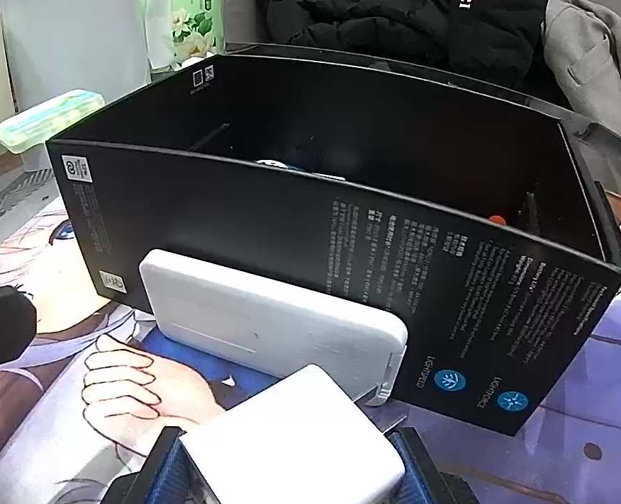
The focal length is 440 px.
What's the camera's distance to the white charger block near (293, 466)? (in centimetres) Leave out the unit. 8.9
What's farther from the viewpoint: the surface at (314, 104) or the white power bank near (269, 328)? surface at (314, 104)
How much distance lies between the white charger block near (293, 466) and the white power bank near (269, 328), point to point? (in centimetres) Leave out the unit. 4.7
Please determine how far apart the black box near (339, 236) and the surface at (566, 341) are. (in centimetres) Leave out the unit. 6.6
The black box near (339, 236) — depth? (in centimetres) Leave out the unit. 10.8
Distance from the surface at (314, 104) to the surface at (320, 118)? (in centimetres) Leave out the unit. 0.8
